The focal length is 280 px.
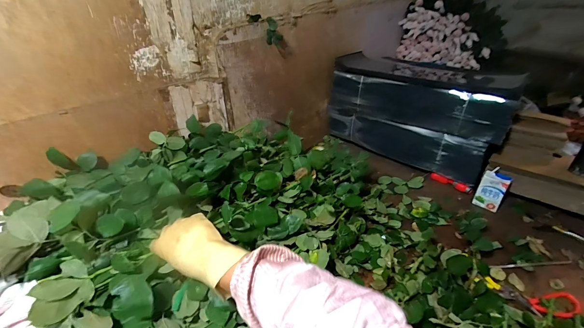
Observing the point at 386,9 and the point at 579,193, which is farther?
the point at 386,9

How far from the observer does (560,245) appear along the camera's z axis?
760 mm

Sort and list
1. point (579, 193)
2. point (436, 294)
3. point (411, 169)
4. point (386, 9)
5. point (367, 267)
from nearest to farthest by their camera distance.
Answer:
point (436, 294), point (367, 267), point (579, 193), point (411, 169), point (386, 9)

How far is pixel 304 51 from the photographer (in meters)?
0.968

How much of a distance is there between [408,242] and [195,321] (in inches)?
22.06

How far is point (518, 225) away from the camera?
0.850 meters

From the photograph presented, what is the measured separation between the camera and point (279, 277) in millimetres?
360

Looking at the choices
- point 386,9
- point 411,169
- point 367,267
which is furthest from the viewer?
point 386,9

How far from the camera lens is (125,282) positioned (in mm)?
434

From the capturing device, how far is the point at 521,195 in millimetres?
882

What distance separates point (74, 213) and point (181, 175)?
0.177 m

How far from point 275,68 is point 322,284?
2.407 feet

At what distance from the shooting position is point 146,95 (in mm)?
633

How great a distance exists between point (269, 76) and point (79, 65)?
19.38 inches

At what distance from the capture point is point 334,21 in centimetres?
105.6

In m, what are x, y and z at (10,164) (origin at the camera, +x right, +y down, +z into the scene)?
(-0.519, 0.001, 0.516)

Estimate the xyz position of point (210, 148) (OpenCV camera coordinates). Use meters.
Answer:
(-0.212, -0.041, 0.724)

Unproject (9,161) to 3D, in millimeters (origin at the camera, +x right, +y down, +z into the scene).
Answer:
(-518, -5, 512)

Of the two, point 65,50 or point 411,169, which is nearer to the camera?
point 65,50

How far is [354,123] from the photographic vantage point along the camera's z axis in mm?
1138

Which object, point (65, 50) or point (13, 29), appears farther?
point (65, 50)

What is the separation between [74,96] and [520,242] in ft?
3.763

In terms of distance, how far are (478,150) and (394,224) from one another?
1.248 feet
